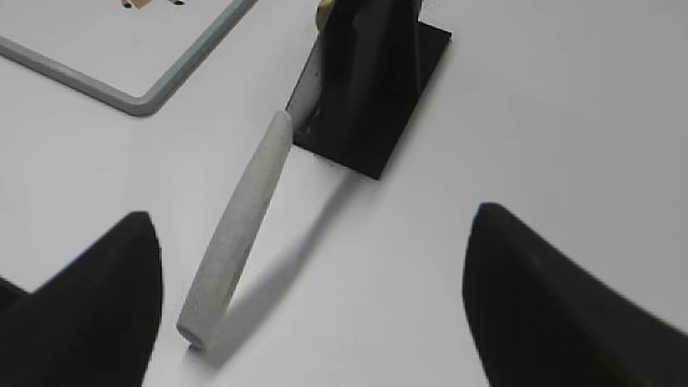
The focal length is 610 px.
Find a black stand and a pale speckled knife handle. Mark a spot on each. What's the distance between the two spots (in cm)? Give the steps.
Black stand: at (380, 55), depth ≈ 39.2 cm
Pale speckled knife handle: at (225, 256), depth ≈ 29.4 cm
Difference in the image plane ≈ 13.7 cm
Depth difference = 39.2 - 29.4 = 9.8 cm
Total distance = sqrt(difference in the image plane^2 + depth difference^2) = sqrt(13.7^2 + 9.8^2) = 16.8 cm
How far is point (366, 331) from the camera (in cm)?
33.3
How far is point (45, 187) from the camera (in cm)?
37.4
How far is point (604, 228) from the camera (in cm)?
38.5
